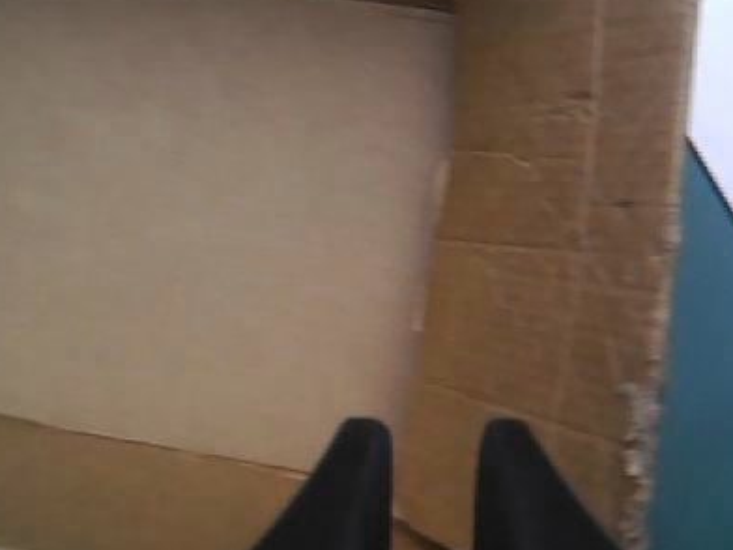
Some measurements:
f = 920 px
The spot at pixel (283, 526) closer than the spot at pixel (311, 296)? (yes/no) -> Yes
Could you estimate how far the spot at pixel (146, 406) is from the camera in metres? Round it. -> Approx. 0.34 meters
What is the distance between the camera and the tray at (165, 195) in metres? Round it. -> Approx. 0.34 meters
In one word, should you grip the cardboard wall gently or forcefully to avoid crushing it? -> Gently
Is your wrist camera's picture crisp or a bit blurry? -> A bit blurry
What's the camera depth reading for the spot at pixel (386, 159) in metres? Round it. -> Approx. 0.33 meters
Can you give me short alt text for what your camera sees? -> Robot gripper over an empty cardboard box
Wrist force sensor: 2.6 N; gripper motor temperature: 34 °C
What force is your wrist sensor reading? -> 2.6 N
